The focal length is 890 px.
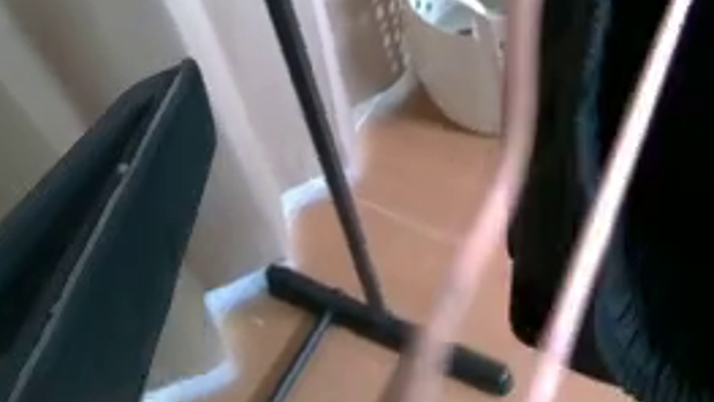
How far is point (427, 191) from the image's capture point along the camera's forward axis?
1462 millimetres

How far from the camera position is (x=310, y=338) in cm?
135.2

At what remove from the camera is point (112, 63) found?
98.1 centimetres

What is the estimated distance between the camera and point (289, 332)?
4.505ft

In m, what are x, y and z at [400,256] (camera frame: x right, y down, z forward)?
(0.072, 0.086, 1.405)

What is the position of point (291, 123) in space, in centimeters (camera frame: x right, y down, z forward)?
(-9.3, -11.8, 135.8)

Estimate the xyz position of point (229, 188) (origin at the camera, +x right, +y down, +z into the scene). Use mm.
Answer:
(-165, -18, 1221)

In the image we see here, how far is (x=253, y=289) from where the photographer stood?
141.0cm

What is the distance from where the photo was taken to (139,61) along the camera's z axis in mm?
979

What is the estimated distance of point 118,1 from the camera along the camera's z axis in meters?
0.911

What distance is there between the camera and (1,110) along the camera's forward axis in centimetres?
84.9

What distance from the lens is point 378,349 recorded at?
1.331 m
